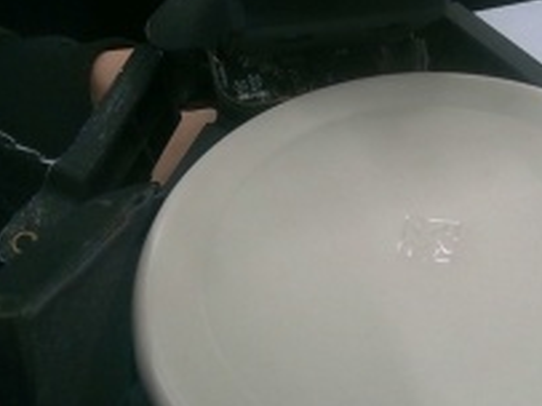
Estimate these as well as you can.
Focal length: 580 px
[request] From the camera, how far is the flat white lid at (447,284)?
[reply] 70 mm
